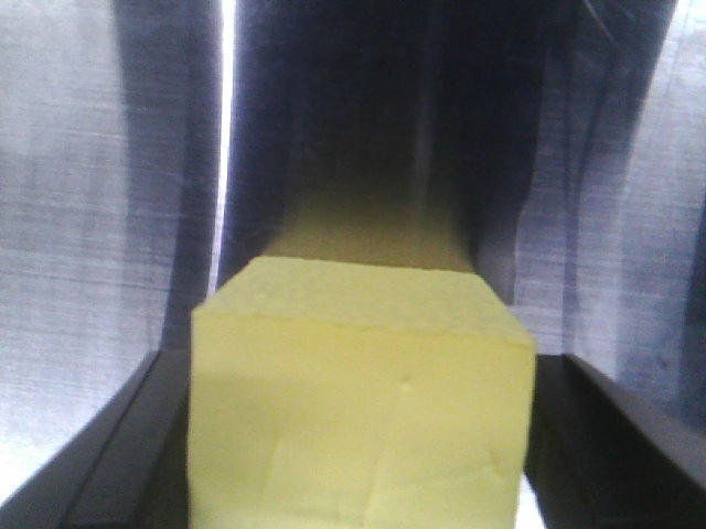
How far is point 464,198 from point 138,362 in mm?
102

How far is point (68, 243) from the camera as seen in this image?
0.492ft

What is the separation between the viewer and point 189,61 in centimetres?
14.0

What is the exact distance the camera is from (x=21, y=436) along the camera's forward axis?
16.1 cm

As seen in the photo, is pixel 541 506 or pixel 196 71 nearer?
pixel 541 506

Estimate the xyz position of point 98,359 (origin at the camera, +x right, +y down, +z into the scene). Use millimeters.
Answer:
(-72, 32, 155)

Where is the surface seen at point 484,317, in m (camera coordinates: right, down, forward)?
(0.023, 0.012, 0.095)

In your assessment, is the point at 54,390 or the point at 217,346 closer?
the point at 217,346

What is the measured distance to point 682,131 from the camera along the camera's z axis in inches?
5.41

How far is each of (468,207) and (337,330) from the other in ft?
0.224

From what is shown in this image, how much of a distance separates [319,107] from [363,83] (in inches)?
0.51

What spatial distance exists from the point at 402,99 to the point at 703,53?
74mm

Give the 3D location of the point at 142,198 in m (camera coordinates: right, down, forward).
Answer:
(-0.056, -0.013, 0.147)

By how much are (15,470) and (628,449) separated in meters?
0.166

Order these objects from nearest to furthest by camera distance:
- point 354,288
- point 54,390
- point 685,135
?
point 354,288 < point 685,135 < point 54,390

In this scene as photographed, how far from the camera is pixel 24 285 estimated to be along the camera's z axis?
0.153 meters

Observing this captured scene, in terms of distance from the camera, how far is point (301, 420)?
9.0 cm

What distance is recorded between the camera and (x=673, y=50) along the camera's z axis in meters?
0.134

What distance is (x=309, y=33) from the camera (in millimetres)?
138

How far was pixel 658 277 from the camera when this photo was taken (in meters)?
0.143

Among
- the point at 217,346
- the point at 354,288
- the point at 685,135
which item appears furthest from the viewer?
the point at 685,135
